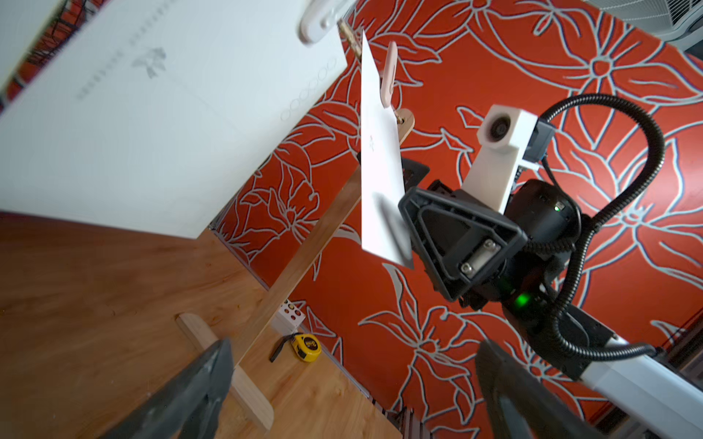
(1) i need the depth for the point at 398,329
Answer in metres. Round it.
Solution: roughly 0.63 metres
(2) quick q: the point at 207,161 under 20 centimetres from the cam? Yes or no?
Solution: yes
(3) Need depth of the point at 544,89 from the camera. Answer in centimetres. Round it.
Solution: roughly 54 centimetres
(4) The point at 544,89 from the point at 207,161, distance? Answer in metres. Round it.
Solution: roughly 0.68 metres
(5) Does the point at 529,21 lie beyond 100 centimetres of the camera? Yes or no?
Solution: no
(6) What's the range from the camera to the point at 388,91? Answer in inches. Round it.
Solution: roughly 8 inches
